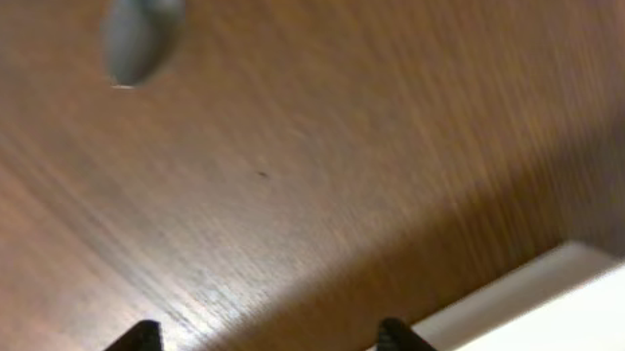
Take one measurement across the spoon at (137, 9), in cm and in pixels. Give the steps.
Real size ≈ 2.8 cm
Edge pixels: (112, 1), (182, 24)
Size in pixels = √((182 − 112)² + (24 − 1)²) = 74 px
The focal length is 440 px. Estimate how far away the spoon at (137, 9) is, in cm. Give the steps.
Distance = focal length × real size ÷ size in pixels = 440 × 2.8 ÷ 74 = 16.6 cm
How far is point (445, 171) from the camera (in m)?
0.222
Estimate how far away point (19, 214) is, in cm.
20.8
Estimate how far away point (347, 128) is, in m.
0.204
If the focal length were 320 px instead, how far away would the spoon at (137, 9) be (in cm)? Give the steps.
Distance = focal length × real size ÷ size in pixels = 320 × 2.8 ÷ 74 = 12.1 cm
